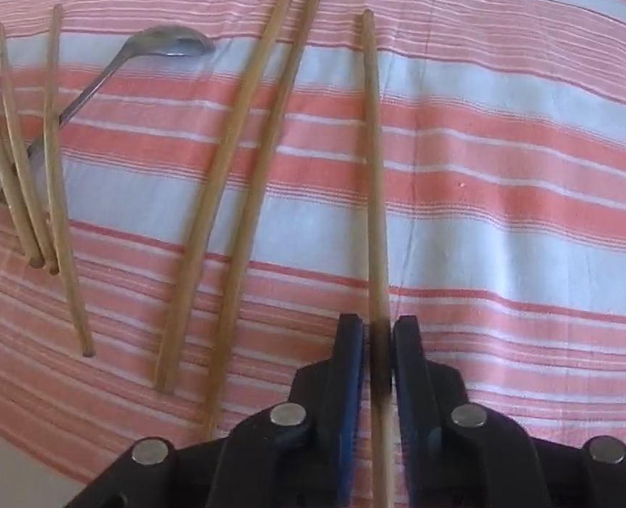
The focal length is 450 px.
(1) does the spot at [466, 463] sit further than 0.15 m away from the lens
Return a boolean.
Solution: false
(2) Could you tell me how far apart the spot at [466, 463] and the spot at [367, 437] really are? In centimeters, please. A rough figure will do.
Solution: about 5 cm
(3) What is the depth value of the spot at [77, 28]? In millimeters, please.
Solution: about 211 mm
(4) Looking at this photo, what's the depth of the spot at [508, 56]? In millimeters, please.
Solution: about 179 mm
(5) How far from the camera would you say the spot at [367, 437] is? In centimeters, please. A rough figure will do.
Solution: about 12 cm
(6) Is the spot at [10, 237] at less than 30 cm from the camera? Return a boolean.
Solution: true
